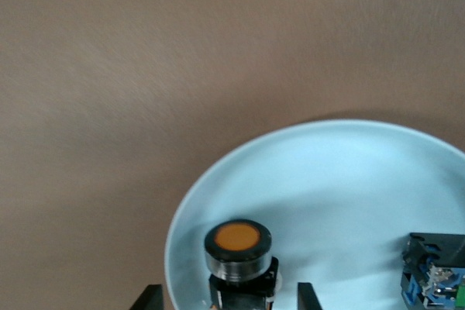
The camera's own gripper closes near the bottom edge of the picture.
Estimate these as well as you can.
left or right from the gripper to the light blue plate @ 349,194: right
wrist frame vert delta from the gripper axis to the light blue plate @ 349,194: 6 cm up
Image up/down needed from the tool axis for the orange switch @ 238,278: up
